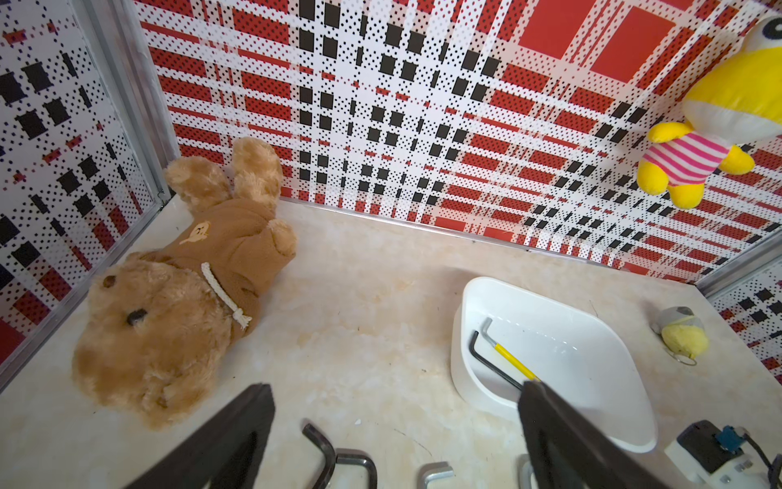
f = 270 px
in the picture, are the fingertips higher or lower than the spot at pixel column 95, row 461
higher

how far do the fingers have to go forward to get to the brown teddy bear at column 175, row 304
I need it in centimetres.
approximately 13.0 cm

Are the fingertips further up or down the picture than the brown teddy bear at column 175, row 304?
down

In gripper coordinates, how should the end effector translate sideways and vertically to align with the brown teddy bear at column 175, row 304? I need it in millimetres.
193 mm to the left, 68 mm down

